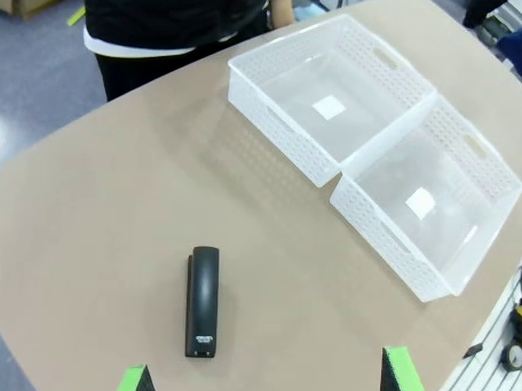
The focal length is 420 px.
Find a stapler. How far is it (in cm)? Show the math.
Location: (203, 303)
Edge pixels: (200, 357), (203, 246)
Span in pixels = √((203 − 200)² + (357 − 246)²) = 111 px
Real span ≈ 11.6 cm
Distance = focal length × real span / span in pixels = 420 × 11.6 / 111 = 43.9 cm
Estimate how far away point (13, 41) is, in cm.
176.0
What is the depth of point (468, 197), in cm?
61.2
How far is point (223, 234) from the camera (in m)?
0.51
